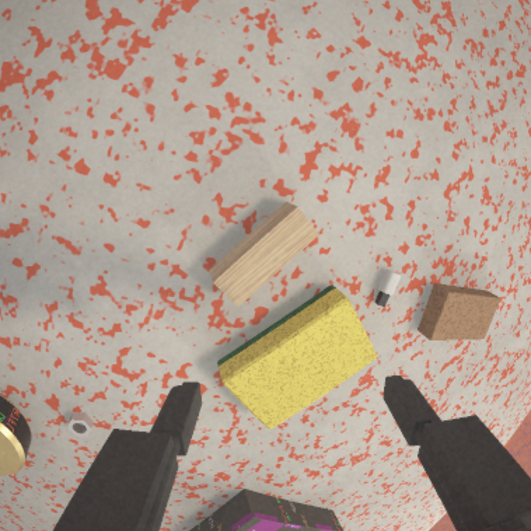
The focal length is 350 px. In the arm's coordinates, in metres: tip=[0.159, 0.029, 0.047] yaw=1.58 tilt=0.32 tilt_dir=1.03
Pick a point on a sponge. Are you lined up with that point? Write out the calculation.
Sponge: pixel (297, 357)
Spot straight below the gripper: (245, 301)
Error right in the image ≈ 0.031 m
Error up in the image ≈ -0.038 m
Image right, in the arm's axes = (cos(yaw), sin(yaw)) = (cos(1.58), sin(1.58)) = (-0.009, 1.000)
Image up, in the arm's axes = (-sin(yaw), cos(yaw)) = (-1.000, -0.009)
Move = error right × image right + error up × image up = 0.031 × (-0.009, 1.000) + (-0.038) × (-1.000, -0.009) = (0.038, 0.031) m
New position = tip + move = (0.159, 0.029) + (0.038, 0.031) = (0.197, 0.060) m
Distance to move = √(0.038² + 0.031²) = 0.049 m
Lined up (within 0.02 m)? 0.049 ≥ 0.02, so no
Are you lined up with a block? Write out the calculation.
Block: pixel (262, 252)
Spot straight below the gripper: (245, 301)
Error right in the image ≈ 0.007 m
Error up in the image ≈ 0.044 m
Image right, in the arm's axes = (cos(yaw), sin(yaw)) = (cos(1.58), sin(1.58)) = (-0.009, 1.000)
Image up, in the arm's axes = (-sin(yaw), cos(yaw)) = (-1.000, -0.009)
Move = error right × image right + error up × image up = 0.007 × (-0.009, 1.000) + 0.044 × (-1.000, -0.009) = (-0.044, 0.007) m
New position = tip + move = (0.159, 0.029) + (-0.044, 0.007) = (0.115, 0.036) m
Distance to move = √((-0.044)² + 0.007²) = 0.045 m
Lined up (within 0.02 m)? 0.045 ≥ 0.02, so no
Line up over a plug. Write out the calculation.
Plug: pixel (387, 286)
Spot straight below the gripper: (245, 301)
Error right in the image ≈ 0.115 m
Error up in the image ≈ 0.001 m
Image right, in the arm's axes = (cos(yaw), sin(yaw)) = (cos(1.58), sin(1.58)) = (-0.009, 1.000)
Image up, in the arm's axes = (-sin(yaw), cos(yaw)) = (-1.000, -0.009)
Move = error right × image right + error up × image up = 0.115 × (-0.009, 1.000) + 0.001 × (-1.000, -0.009) = (-0.002, 0.115) m
New position = tip + move = (0.159, 0.029) + (-0.002, 0.115) = (0.157, 0.144) m
Distance to move = √((-0.002)² + 0.115²) = 0.115 m
Already lined up (within 0.02 m)? 0.115 ≥ 0.02, so no
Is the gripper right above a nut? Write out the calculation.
Nut: pixel (80, 428)
Spot straight below the gripper: (245, 301)
Error right in the image ≈ -0.155 m
Error up in the image ≈ -0.100 m
Image right, in the arm's axes = (cos(yaw), sin(yaw)) = (cos(1.58), sin(1.58)) = (-0.009, 1.000)
Image up, in the arm's axes = (-sin(yaw), cos(yaw)) = (-1.000, -0.009)
Move = error right × image right + error up × image up = -0.155 × (-0.009, 1.000) + (-0.100) × (-1.000, -0.009) = (0.101, -0.154) m
New position = tip + move = (0.159, 0.029) + (0.101, -0.154) = (0.260, -0.125) m
Distance to move = √(0.101² + (-0.154)²) = 0.184 m
Lined up (within 0.02 m)? 0.184 ≥ 0.02, so no
